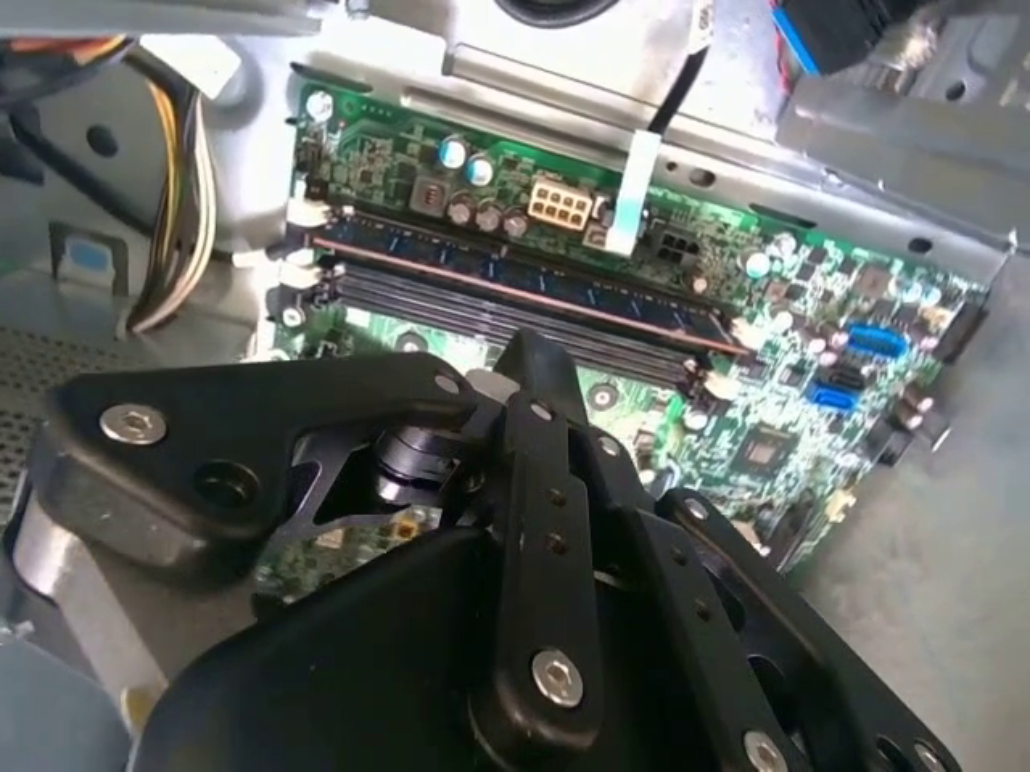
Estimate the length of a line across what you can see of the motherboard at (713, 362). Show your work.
Real span: about 23.3 cm
Edges: (325, 220), (937, 444)
Apparent span = sqrt((937 - 325)^2 + (444 - 220)^2) = 652 px
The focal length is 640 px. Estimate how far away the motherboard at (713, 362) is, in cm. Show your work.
Depth = focal length * real span / apparent span = 640 * 23.3 / 652 = 22.9 cm
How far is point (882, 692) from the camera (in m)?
0.09
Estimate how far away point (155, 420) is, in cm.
7.2
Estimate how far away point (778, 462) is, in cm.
26.0
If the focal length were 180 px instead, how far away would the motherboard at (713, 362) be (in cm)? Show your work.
Depth = focal length * real span / apparent span = 180 * 23.3 / 652 = 6.4 cm
